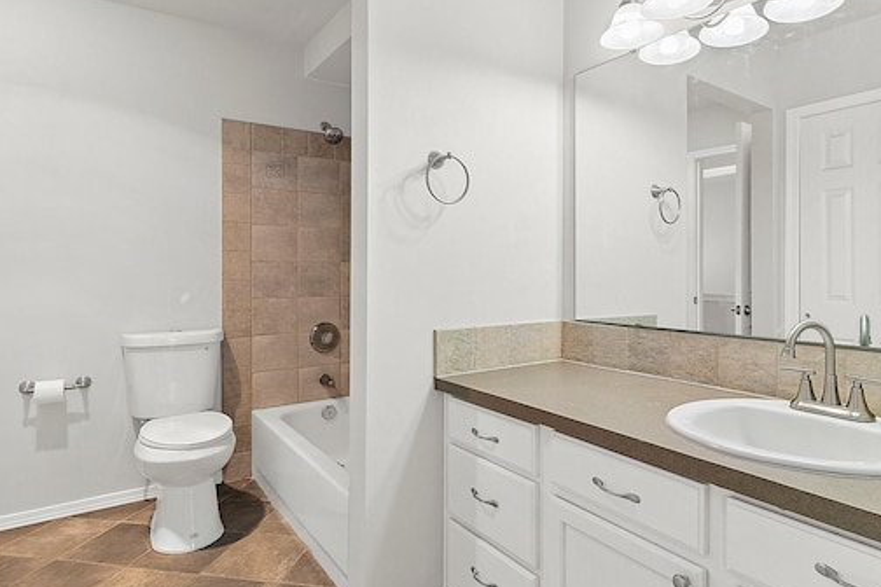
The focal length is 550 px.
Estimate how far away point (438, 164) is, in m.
1.83
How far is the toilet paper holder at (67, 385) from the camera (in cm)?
256.8
